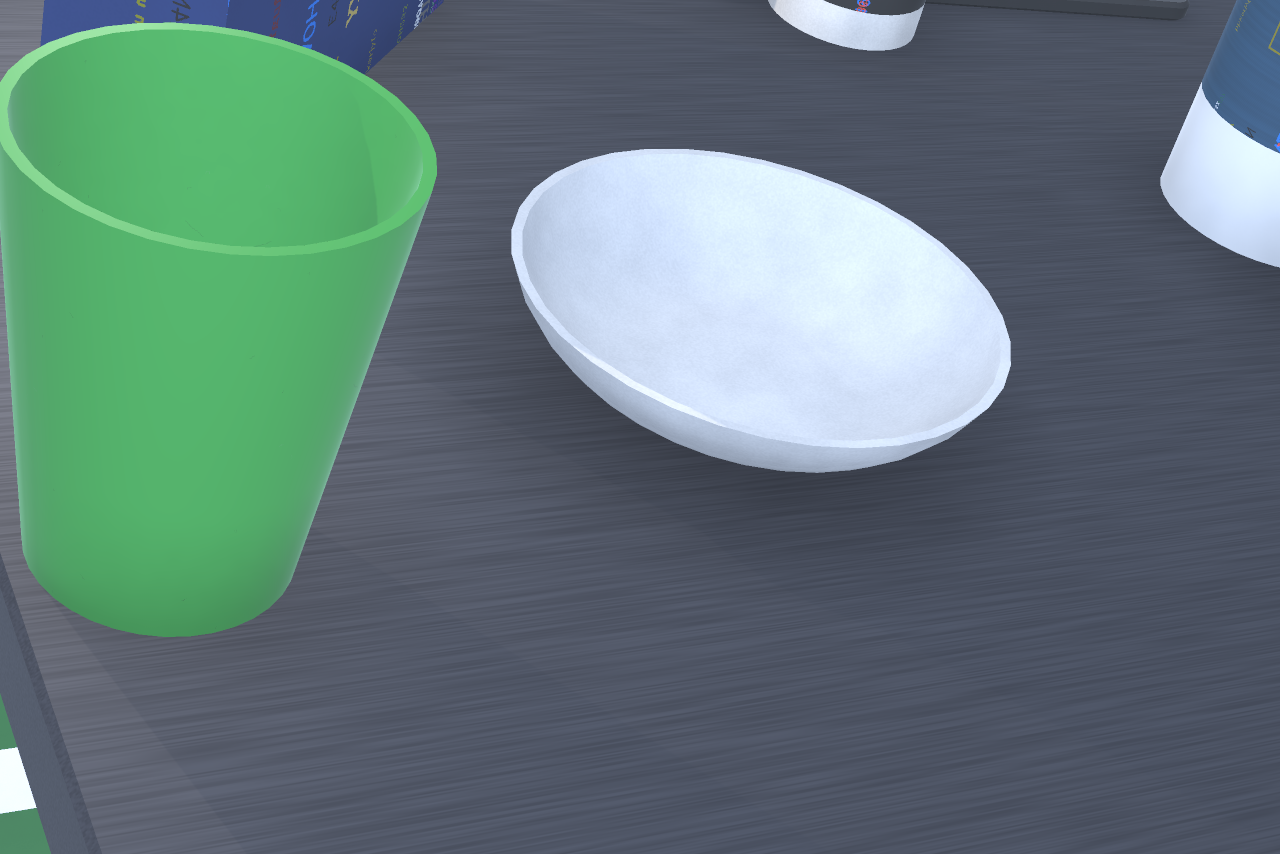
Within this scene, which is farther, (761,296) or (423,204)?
(761,296)

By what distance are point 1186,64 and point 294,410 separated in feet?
1.768

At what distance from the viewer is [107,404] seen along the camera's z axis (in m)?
0.460

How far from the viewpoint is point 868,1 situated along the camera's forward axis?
2.716 ft

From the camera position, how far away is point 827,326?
2.193 ft

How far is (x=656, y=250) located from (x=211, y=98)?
0.633 feet

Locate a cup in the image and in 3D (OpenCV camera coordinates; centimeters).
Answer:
(186,341), at (-9.0, -1.7, 44.6)

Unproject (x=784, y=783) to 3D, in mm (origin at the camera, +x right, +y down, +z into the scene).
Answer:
(33, 82, 517)

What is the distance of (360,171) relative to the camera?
50.3 cm

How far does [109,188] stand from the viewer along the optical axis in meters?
0.507

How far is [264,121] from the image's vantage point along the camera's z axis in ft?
1.673

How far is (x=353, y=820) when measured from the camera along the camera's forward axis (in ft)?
1.565

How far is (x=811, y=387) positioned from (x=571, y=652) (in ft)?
0.466

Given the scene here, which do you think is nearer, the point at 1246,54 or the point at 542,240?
the point at 542,240

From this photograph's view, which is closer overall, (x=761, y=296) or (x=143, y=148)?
(x=143, y=148)

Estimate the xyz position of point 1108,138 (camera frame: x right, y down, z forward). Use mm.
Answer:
(173, -107, 829)

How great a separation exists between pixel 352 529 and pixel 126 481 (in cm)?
8.8

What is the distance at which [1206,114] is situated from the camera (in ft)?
2.554
